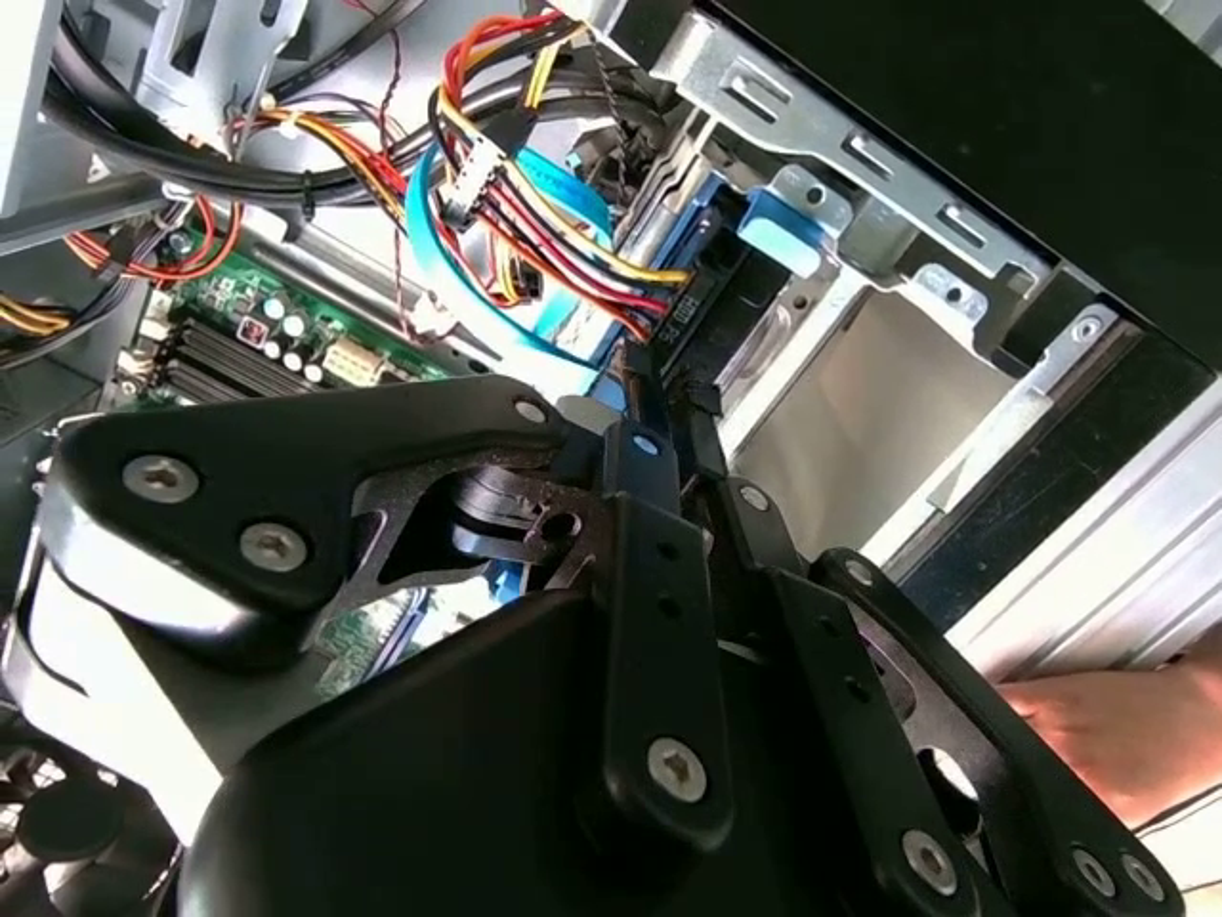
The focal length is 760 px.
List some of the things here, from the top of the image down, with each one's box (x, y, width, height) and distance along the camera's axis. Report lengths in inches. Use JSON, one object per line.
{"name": "black cable", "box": [269, 0, 159, 101], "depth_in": 10.8}
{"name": "black cable", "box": [52, 11, 135, 138], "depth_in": 6.7}
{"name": "multicolored wire bundle", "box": [430, 13, 257, 327], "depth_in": 5.8}
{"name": "black cable", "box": [44, 23, 620, 185], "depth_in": 8.7}
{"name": "blue ribbon cable", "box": [517, 149, 96, 191], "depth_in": 7.6}
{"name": "blue plastic latch", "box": [737, 187, 88, 92], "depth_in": 5.6}
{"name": "multicolored wire bundle", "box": [65, 197, 177, 88], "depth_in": 11.2}
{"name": "green circuit board", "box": [174, 254, 271, 126], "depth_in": 12.0}
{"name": "black memory slot", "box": [172, 319, 145, 78], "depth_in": 12.3}
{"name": "black memory slot", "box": [162, 359, 86, 46], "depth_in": 12.4}
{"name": "green circuit board", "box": [313, 590, 98, 109], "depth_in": 15.2}

